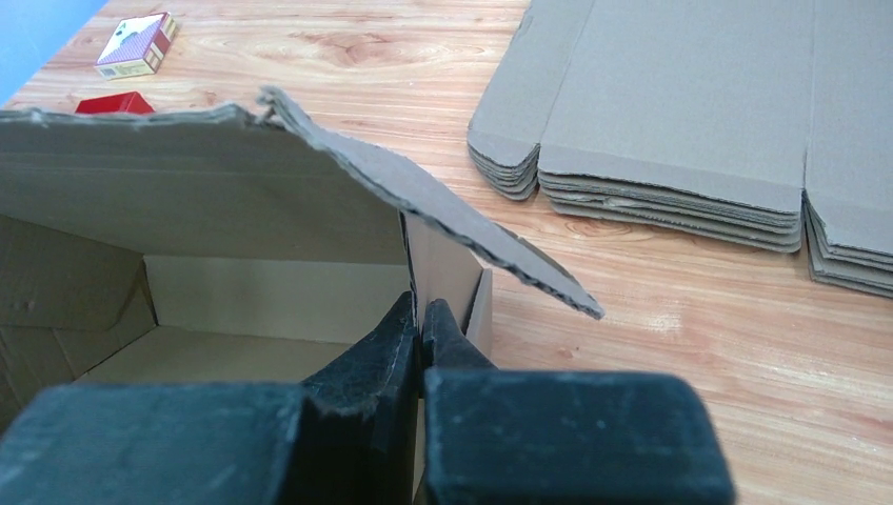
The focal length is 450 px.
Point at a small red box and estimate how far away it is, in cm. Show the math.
Location: (129, 102)
Edge pixels: (80, 102), (146, 102)
Size in pixels = 146 - 80 = 66 px
Physical size ≈ 6.8 cm
Depth = focal length × physical size / size in pixels = 450 × 6.8 / 66 = 46.4 cm
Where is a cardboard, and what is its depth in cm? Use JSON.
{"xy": [221, 234], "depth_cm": 24.0}
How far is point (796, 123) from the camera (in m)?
0.325
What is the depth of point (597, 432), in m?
0.032
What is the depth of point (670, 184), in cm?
28.5
